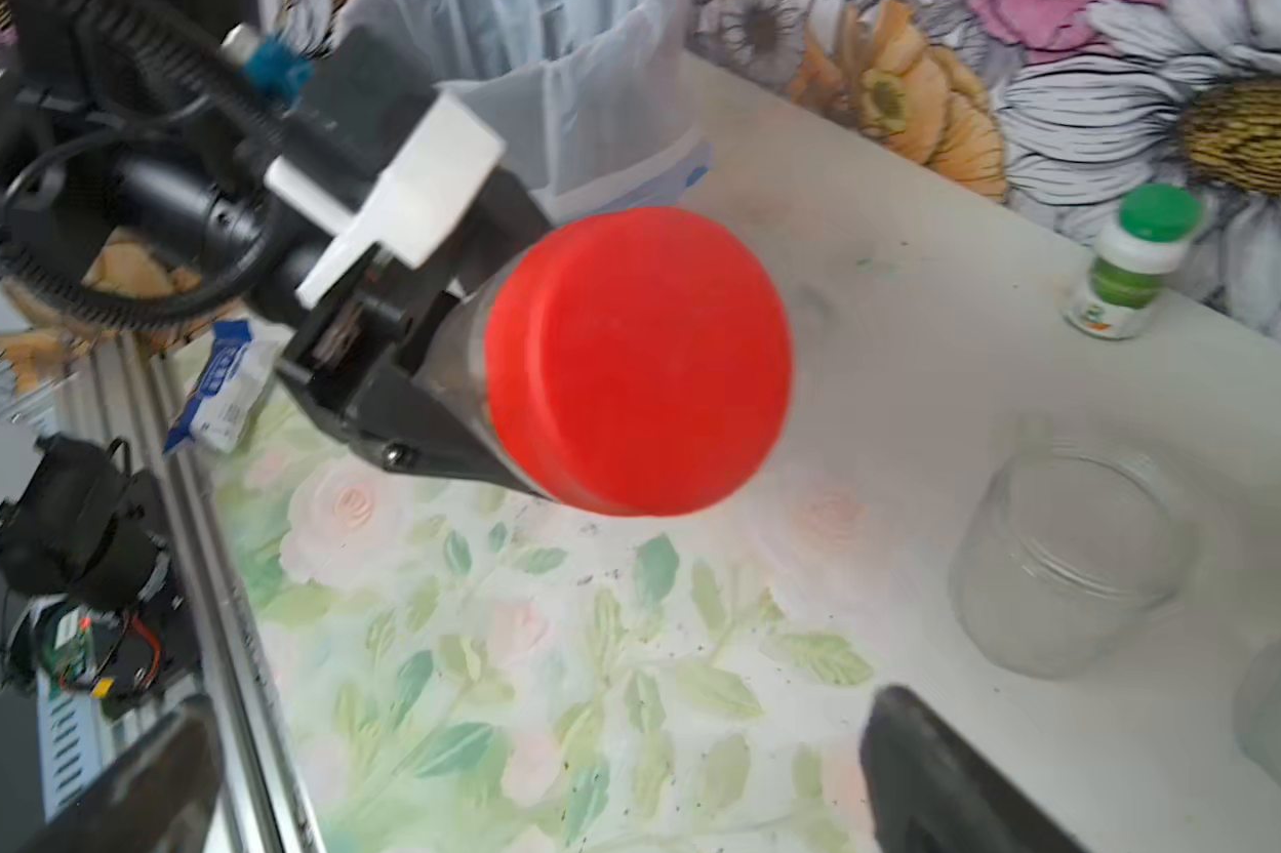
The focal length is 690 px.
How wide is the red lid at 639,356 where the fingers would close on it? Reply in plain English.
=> The red lid at 639,356 measures 6.7 cm across.
